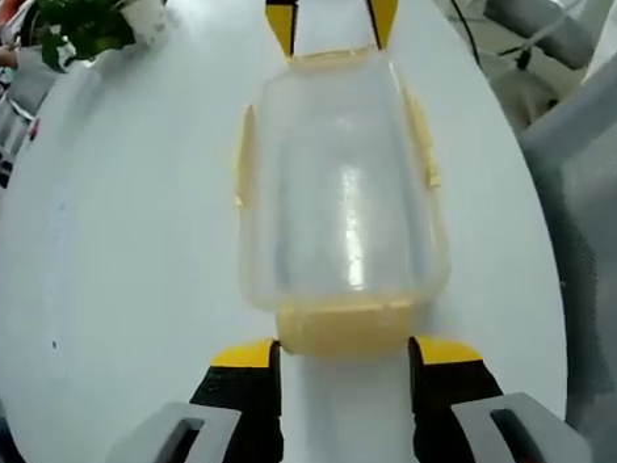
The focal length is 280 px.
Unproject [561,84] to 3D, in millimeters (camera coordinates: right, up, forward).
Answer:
(1427, 830, 927)

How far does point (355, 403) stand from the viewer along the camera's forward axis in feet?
0.568

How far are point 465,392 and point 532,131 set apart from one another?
0.847 feet

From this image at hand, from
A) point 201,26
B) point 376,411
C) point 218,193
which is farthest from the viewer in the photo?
point 201,26

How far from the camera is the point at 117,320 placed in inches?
9.10

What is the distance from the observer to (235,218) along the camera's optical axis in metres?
0.234

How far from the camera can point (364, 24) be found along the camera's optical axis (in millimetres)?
286

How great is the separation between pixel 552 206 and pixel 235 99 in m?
0.349

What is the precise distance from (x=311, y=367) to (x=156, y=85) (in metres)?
0.413

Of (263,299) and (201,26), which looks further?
(201,26)

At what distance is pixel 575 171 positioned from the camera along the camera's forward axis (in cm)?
15.9

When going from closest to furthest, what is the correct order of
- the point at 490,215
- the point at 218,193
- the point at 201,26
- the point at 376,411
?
the point at 376,411, the point at 490,215, the point at 218,193, the point at 201,26

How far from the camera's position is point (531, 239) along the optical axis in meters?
0.176

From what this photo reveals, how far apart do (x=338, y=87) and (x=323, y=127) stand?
5.5 cm

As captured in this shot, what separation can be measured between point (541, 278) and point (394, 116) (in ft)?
0.644

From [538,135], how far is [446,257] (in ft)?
0.518

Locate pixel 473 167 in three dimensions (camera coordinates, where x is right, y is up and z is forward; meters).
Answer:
(0.140, 0.054, 0.204)

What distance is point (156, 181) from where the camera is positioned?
10.55 inches

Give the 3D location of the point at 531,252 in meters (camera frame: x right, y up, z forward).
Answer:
(0.178, -0.021, 0.173)

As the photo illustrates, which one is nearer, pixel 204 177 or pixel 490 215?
pixel 490 215

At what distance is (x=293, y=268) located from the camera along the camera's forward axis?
0.206 m

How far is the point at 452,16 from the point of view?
1.229 m
